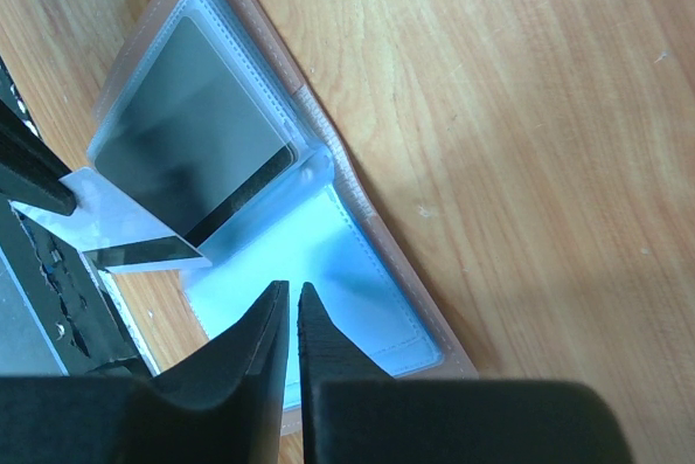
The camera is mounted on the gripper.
[request] Should the jaws be shifted right to match up with the white credit card located at (110, 229)?
[reply] No.
[request] Tell me whether the jaws would still fall short of the white credit card located at (110, 229) once pushed 5cm along their axis.
[reply] No.
